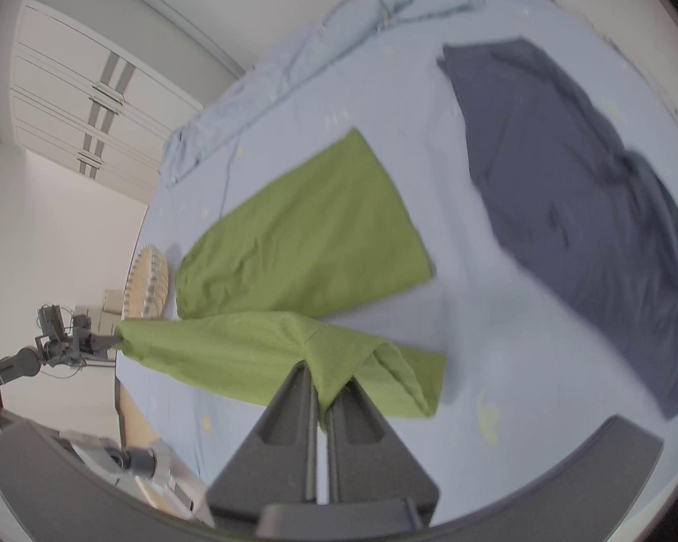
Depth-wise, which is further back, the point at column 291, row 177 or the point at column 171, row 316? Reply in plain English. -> The farther one is the point at column 171, row 316.
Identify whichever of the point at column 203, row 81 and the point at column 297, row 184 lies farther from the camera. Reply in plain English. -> The point at column 203, row 81 sits farther back.
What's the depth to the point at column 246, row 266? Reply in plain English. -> Depth: 32.6 centimeters.
